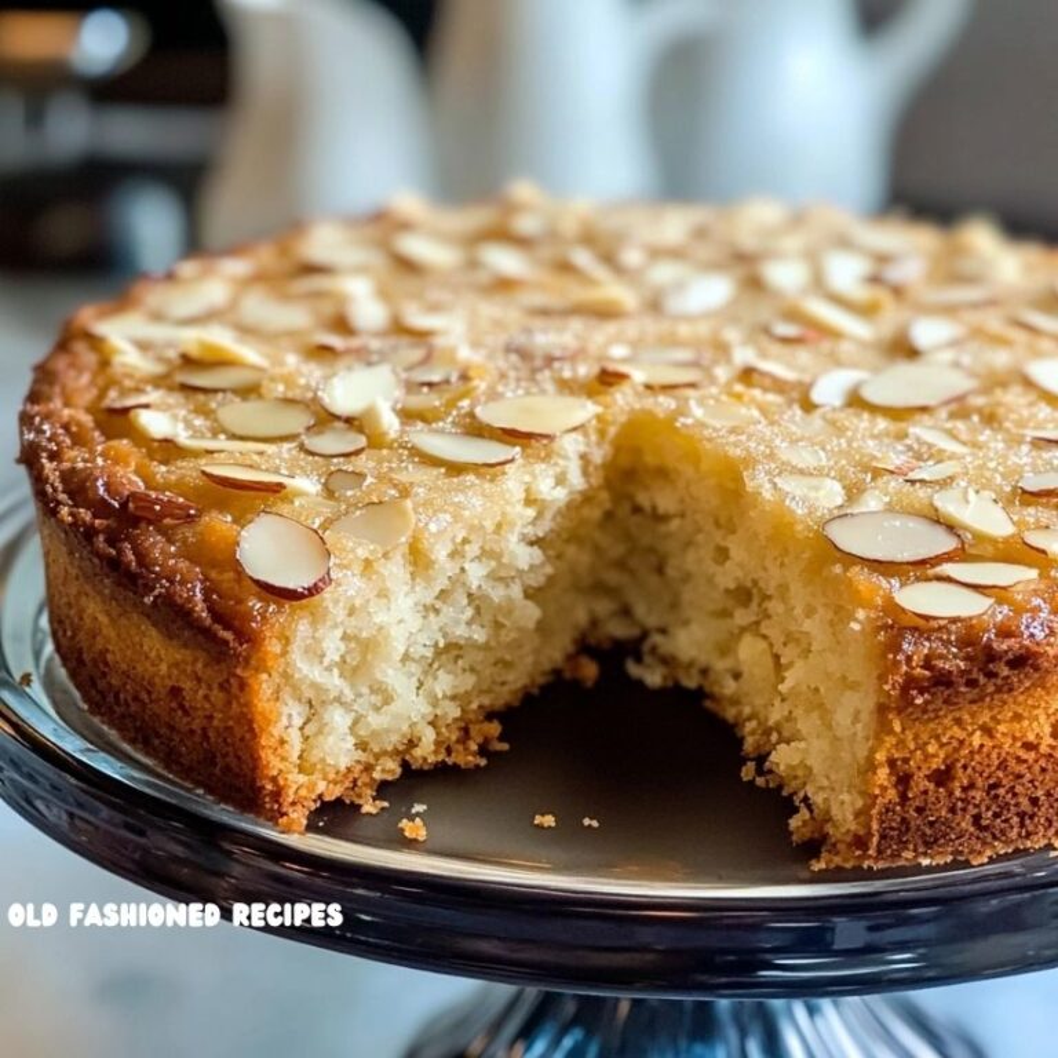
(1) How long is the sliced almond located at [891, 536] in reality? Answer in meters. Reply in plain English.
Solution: Somewhere around 0.021 meters.
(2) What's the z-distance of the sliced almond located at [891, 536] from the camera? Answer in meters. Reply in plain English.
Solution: 0.314 meters, roughly.
